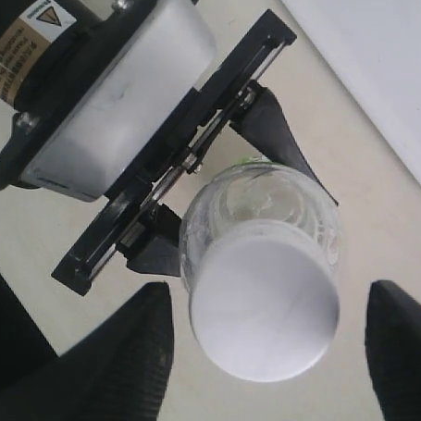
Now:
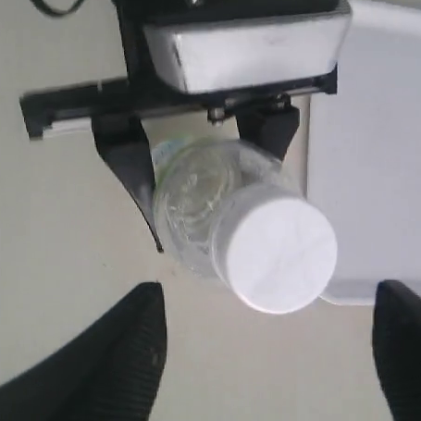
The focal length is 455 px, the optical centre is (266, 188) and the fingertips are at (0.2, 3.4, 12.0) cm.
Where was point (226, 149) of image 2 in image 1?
[209, 193]
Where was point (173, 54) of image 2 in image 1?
[50, 184]
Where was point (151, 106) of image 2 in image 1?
[146, 194]
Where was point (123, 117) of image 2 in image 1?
[135, 222]
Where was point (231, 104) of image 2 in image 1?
[195, 143]
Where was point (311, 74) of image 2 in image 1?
[200, 74]
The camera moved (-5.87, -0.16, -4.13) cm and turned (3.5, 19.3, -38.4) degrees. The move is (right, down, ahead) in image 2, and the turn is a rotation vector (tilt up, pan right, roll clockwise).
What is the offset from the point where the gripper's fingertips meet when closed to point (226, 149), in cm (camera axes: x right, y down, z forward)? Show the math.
Same point in image 1: (209, 193)
Lens distortion: small
Corrected for the turn = (209, 193) rotated by (-3.5, -19.3, 38.4) degrees = (53, 127)
Parallax in x = 53 - 226 = -173 px
Pixels from centre = 53 - 266 = -213 px
Depth = (focal length * move right - pixels from centre * move ahead) / parallax = (455 * (-5.87) - (-213) * (-4.13)) / (-173) = (-2670.85 - 879.69) / (-173) = -3550.54 / (-173) = 20.5 cm
Right of the camera = (x - centre x) * depth / focal length = (226 - 266) * 20.5 / 455 = -1.8 cm
Down from the camera = (y - centre y) * depth / focal length = (149 - 188) * 20.5 / 455 = -1.8 cm
Offset = (right, down, depth) - fingertips = (-1.8, -1.8, 20.5) - (0.2, 3.4, 12.0) = (-2.0, -5.2, 8.5) cm
If I closed now, would that point be between the fingertips? no
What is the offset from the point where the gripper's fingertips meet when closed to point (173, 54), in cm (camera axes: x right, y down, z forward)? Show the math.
Same point in image 1: (50, 184)
Lens distortion: small
Corrected for the turn = (50, 184) rotated by (-3.5, -19.3, 38.4) degrees = (-109, -10)
Parallax in x = -109 - 173 = -282 px
Pixels from centre = -109 - 266 = -375 px
Depth = (focal length * move right - pixels from centre * move ahead) / parallax = (455 * (-5.87) - (-375) * (-4.13)) / (-282) = (-2670.85 - 1548.75) / (-282) = -4219.6 / (-282) = 15.0 cm
Right of the camera = (x - centre x) * depth / focal length = (173 - 266) * 15.0 / 455 = -3.1 cm
Down from the camera = (y - centre y) * depth / focal length = (54 - 188) * 15.0 / 455 = -4.4 cm
Offset = (right, down, depth) - fingertips = (-3.1, -4.4, 15.0) - (0.2, 3.4, 12.0) = (-3.3, -7.8, 3.0) cm
If I closed now, would that point be between the fingertips? no
